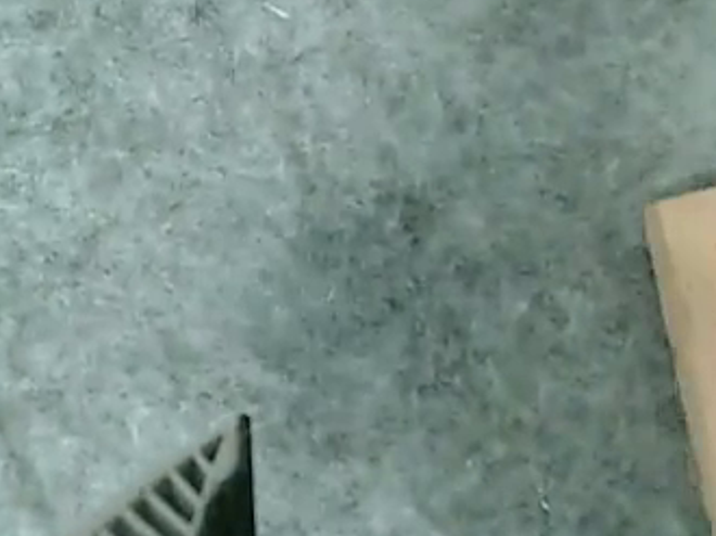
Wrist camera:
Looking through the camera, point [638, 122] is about 17 cm away.
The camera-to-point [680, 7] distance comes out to 17 cm.
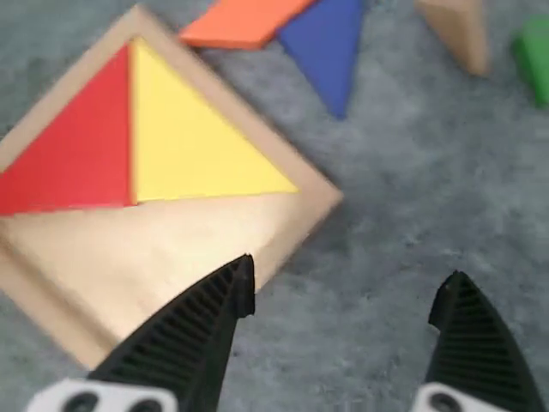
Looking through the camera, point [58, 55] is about 18 cm away.
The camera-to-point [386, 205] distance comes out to 17 cm.
